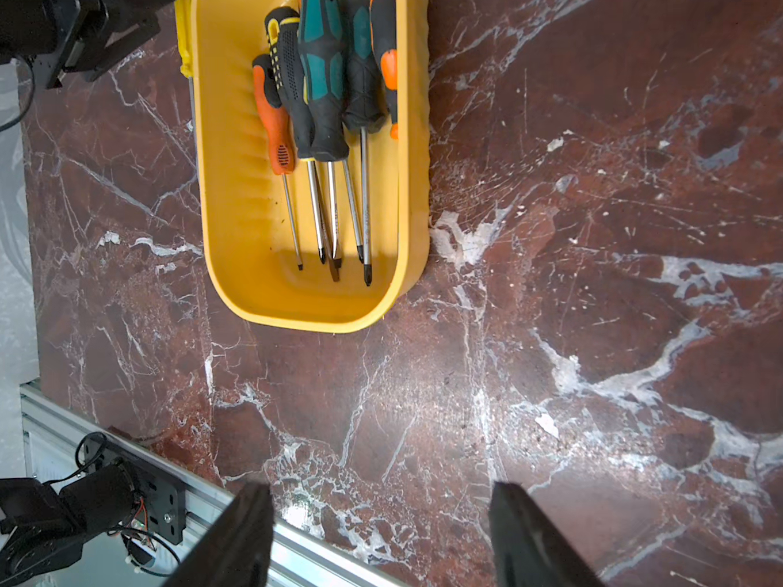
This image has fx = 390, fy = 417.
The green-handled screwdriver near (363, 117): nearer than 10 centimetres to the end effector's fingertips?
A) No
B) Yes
A
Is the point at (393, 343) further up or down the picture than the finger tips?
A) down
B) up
B
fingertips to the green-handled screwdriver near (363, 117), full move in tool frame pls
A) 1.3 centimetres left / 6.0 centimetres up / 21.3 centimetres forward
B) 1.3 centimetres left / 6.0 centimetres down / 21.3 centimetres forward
A
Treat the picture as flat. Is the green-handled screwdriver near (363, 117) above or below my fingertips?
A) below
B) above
B
